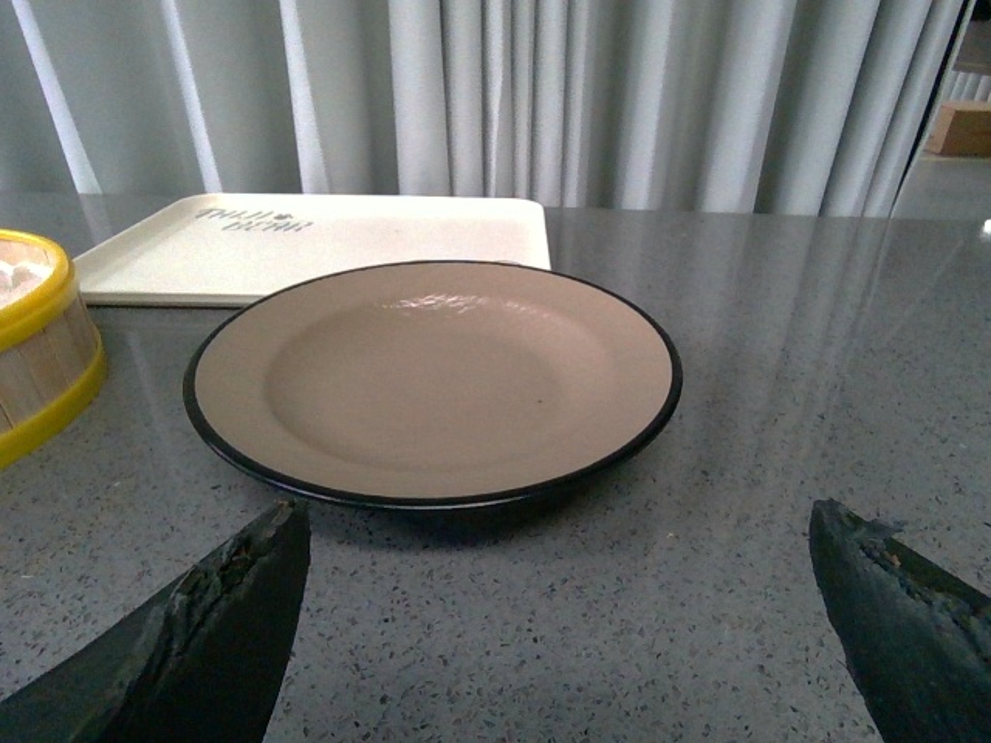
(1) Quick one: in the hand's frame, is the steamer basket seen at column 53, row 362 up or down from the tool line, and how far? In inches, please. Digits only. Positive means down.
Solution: 3.0
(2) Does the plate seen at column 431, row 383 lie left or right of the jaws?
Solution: left
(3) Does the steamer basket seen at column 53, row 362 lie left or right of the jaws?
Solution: left
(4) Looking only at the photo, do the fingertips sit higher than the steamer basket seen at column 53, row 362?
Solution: no
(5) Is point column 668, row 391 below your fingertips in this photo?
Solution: no
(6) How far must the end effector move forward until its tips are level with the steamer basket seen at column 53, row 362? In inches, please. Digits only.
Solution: 7.6
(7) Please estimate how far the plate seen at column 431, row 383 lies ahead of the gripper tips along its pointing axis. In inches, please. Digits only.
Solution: 8.0
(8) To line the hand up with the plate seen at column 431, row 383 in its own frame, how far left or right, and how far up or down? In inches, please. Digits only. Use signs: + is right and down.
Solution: (-1.7, 3.7)
